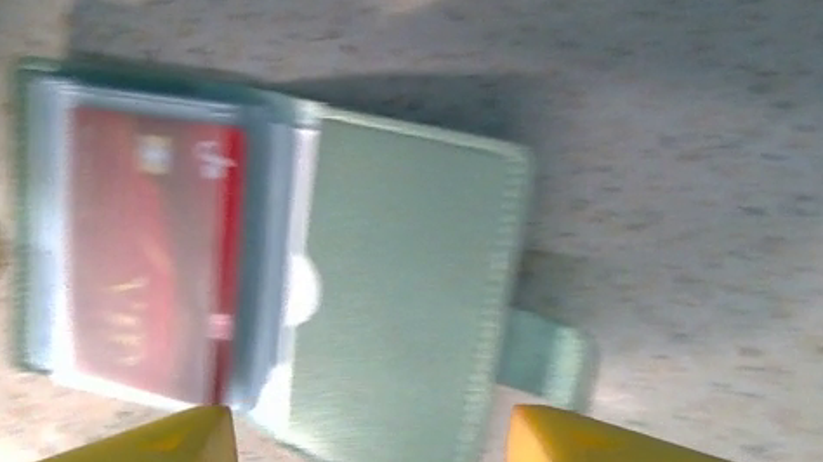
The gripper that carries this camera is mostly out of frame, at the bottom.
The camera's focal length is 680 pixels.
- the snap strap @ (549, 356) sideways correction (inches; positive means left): -2
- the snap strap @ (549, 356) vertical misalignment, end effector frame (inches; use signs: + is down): 2
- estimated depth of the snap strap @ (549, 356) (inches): 7
